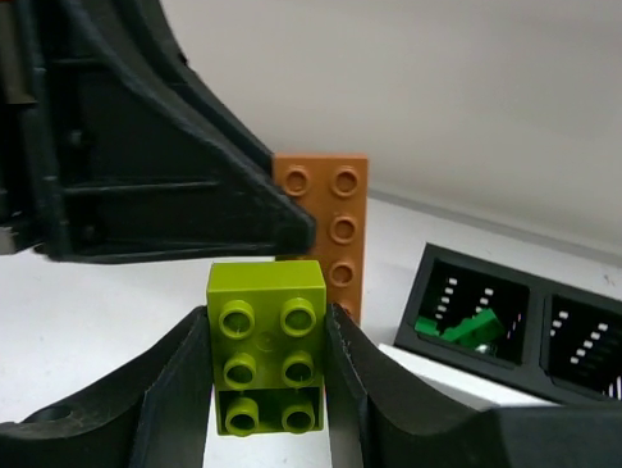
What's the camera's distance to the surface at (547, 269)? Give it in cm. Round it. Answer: around 59 cm
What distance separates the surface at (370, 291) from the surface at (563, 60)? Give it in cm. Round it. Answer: around 30 cm
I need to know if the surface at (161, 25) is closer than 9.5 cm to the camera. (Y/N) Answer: N
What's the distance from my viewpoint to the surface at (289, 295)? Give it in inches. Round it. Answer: around 5 in
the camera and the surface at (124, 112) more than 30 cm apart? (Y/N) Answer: N
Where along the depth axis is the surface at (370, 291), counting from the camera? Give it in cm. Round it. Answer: around 55 cm
